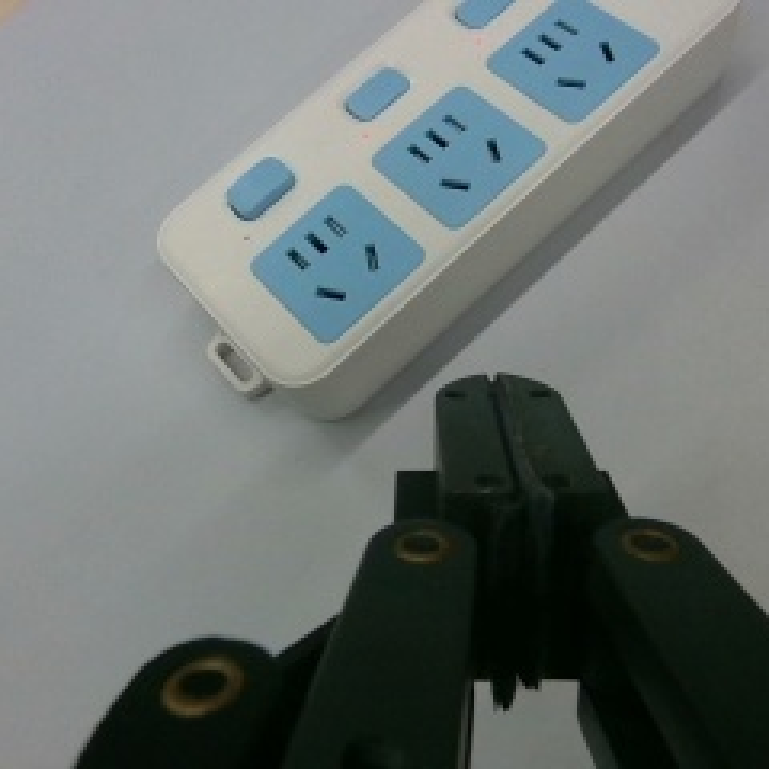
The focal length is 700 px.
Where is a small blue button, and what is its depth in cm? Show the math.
Pixel: (264, 184)
Edges: (235, 213), (283, 165)
Size in pixels = √((283 - 235)² + (213 - 165)²) = 68 px
Real size ≈ 1.8 cm
Distance = focal length × real size / size in pixels = 700 × 1.8 / 68 = 18.5 cm
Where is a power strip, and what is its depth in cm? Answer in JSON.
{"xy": [392, 200], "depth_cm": 17.9}
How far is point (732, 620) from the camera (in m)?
0.061
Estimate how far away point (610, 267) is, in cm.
19.7
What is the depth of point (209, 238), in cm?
18.5
